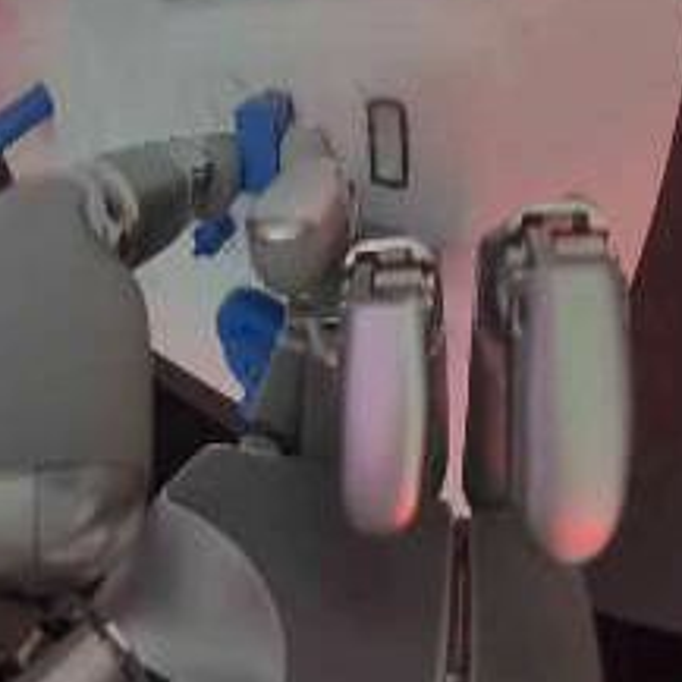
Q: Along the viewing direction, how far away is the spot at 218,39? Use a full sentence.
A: The image puts the spot at 218,39 at a depth of 12.1 cm.
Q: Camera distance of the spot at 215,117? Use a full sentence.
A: In this image, the depth of the spot at 215,117 is roughly 14.2 cm.
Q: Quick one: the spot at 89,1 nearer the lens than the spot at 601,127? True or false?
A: False
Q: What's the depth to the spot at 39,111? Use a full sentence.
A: The spot at 39,111 has a depth from the camera of 16.8 cm.
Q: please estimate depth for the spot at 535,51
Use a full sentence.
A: The image puts the spot at 535,51 at a depth of 9.3 cm.
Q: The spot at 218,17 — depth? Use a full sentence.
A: The z-distance from the camera to the spot at 218,17 is 11.5 cm.
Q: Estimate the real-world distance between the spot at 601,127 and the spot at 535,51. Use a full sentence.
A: Taking depth into account, the spot at 601,127 and the spot at 535,51 are 2.5 cm apart.
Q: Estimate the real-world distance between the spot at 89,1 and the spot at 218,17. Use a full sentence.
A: Measured point to point, the spot at 89,1 and the spot at 218,17 are 6.9 cm apart.
